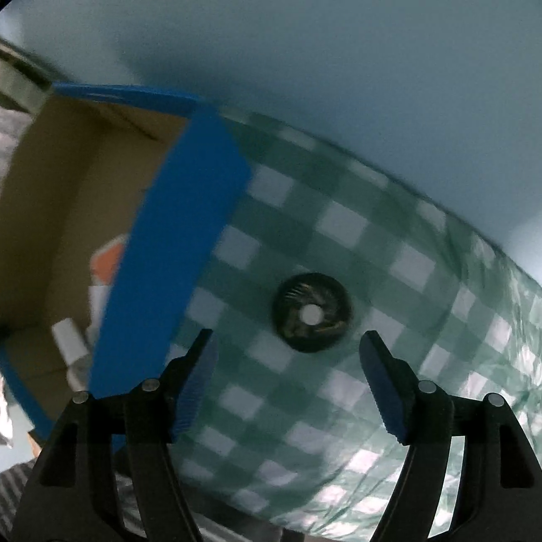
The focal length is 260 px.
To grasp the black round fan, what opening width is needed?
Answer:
5.6 cm
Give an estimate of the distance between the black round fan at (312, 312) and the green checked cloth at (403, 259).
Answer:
approx 9.0 cm
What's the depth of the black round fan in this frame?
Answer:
The camera is 17.9 cm from the black round fan.
